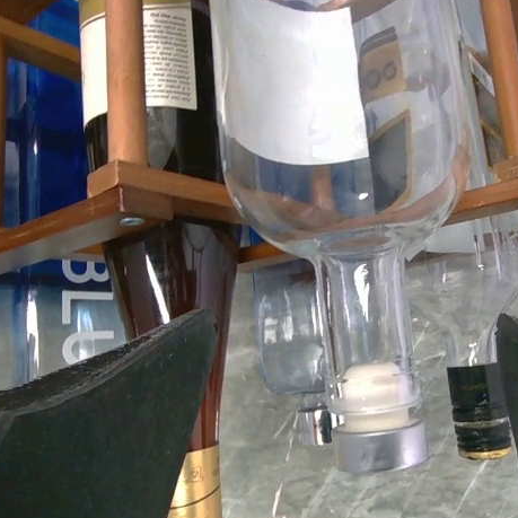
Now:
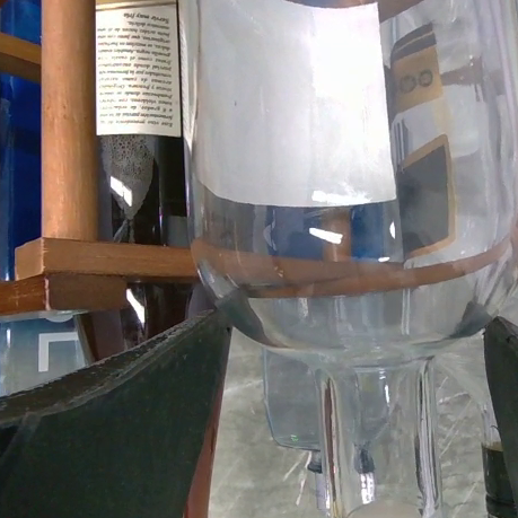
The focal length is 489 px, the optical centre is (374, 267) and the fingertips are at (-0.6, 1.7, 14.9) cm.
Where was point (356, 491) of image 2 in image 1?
[348, 355]
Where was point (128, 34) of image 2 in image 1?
[154, 29]
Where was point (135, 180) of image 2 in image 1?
[161, 140]
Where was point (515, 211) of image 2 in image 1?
[457, 144]
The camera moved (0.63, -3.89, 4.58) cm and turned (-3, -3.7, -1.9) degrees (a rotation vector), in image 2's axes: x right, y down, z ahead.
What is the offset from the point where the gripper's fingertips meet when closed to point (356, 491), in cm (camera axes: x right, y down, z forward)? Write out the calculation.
Match in image 1: (348, 355)
Lens distortion: small
With the camera's turn undone = (348, 355) rotated by (3, 3.7, 1.9) degrees = (377, 328)
Shift in y = 328 - 491 = -163 px
Pixels from centre = 328 - 267 = 61 px
Depth = (focal length * move down - pixels from centre * move ahead) / shift = (489 * (-3.89) - 61 * 4.58) / (-163) = (-1902.21 - 279.38) / (-163) = -2181.59 / (-163) = 13.4 cm
Right of the camera = (x - centre x) * depth / focal length = (356 - 374) * 13.4 / 489 = -0.5 cm
Down from the camera = (y - centre y) * depth / focal length = (491 - 267) * 13.4 / 489 = 6.1 cm
Offset = (right, down, depth) - fingertips = (-0.5, 6.1, 13.4) - (-0.6, 1.7, 14.9) = (0.1, 4.4, -1.5) cm
Between the fingers? maybe
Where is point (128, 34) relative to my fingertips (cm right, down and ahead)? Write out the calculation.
Match in image 1: (154, 29)
Lens distortion: small
With the camera's turn undone = (154, 29) rotated by (3, 3.7, 1.9) degrees = (194, -3)
Shift in x = 194 - 128 = 66 px
Pixels from centre = 194 - 374 = -180 px
Depth = (focal length * move right - pixels from centre * move ahead) / shift = (489 * 0.63 - (-180) * 4.58) / 66 = (308.07 - (-824.4)) / 66 = 1132.47 / 66 = 17.2 cm
Right of the camera = (x - centre x) * depth / focal length = (128 - 374) * 17.2 / 489 = -8.7 cm
Down from the camera = (y - centre y) * depth / focal length = (34 - 267) * 17.2 / 489 = -8.2 cm
Offset = (right, down, depth) - fingertips = (-8.7, -8.2, 17.2) - (-0.6, 1.7, 14.9) = (-8.1, -9.9, 2.3) cm
Between the fingers? no
